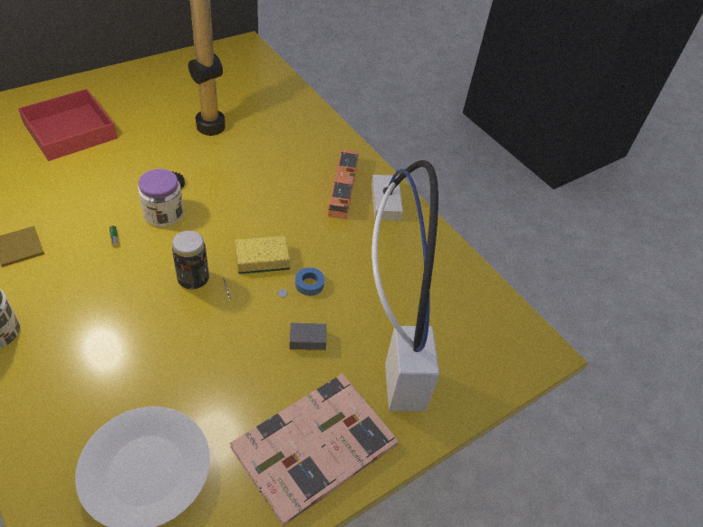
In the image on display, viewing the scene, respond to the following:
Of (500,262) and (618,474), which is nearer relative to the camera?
(618,474)

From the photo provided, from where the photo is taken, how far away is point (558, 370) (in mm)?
1209

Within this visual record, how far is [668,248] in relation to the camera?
8.413ft

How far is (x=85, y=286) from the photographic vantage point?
4.054ft

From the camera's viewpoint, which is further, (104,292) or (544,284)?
(544,284)

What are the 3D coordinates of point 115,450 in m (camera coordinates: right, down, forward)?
(-0.382, 0.303, 1.020)

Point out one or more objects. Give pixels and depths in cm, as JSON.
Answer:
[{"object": "book", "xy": [312, 447], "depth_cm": 104.5}, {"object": "plate", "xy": [142, 468], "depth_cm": 100.7}, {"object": "box", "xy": [342, 185], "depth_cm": 144.3}, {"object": "sponge", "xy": [262, 254], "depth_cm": 128.8}]

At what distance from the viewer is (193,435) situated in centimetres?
103.6

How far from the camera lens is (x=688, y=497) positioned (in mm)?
1869

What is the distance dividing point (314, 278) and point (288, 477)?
0.426m

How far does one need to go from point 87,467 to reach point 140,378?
0.180 metres

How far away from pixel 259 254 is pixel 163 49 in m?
0.846

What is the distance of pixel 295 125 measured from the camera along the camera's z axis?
64.31 inches

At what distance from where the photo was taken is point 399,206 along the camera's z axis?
1.422 meters

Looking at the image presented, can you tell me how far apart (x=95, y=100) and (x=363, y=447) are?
1.081 meters

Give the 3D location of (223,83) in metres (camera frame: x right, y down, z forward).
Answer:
(-0.349, -0.490, 1.725)

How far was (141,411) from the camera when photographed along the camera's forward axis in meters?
1.051

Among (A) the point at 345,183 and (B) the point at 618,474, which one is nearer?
(A) the point at 345,183
